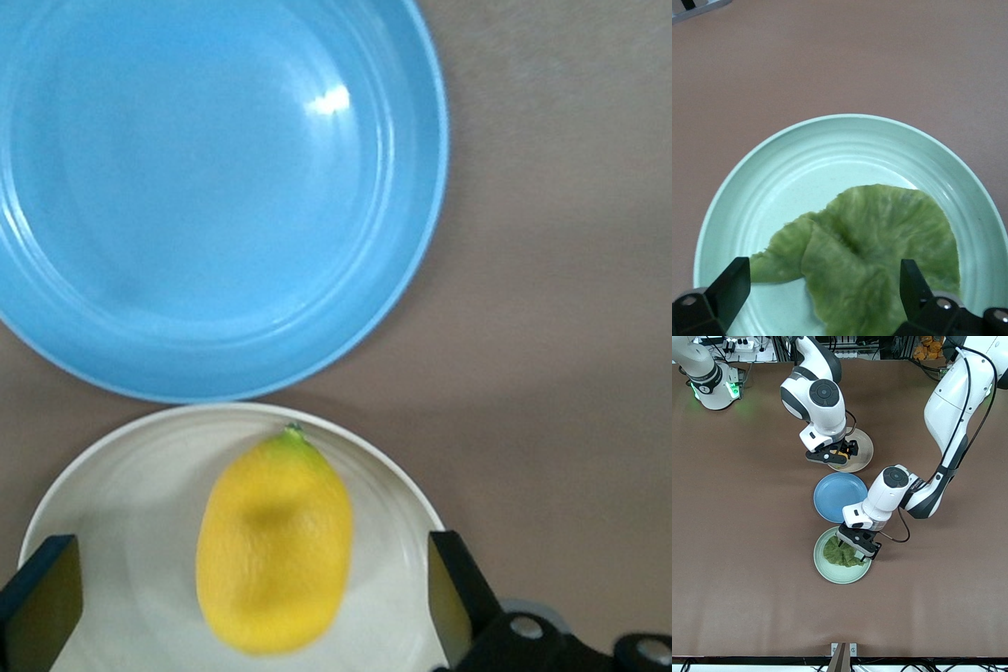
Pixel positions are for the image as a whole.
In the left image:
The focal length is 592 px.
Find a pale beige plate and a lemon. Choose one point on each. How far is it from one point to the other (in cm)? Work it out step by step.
Pale beige plate: pixel (118, 515), depth: about 27.2 cm
Lemon: pixel (273, 547), depth: about 21.4 cm
Offset in the image plane: about 7.4 cm
Depth offset = 27.2 - 21.4 = 5.8 cm
Straight-line distance = sqrt(offset in the image plane^2 + depth offset^2) = sqrt(7.4^2 + 5.8^2) = 9.4 cm
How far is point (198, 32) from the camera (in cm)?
22.9
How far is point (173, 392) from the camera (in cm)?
24.2
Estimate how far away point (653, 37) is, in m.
0.231
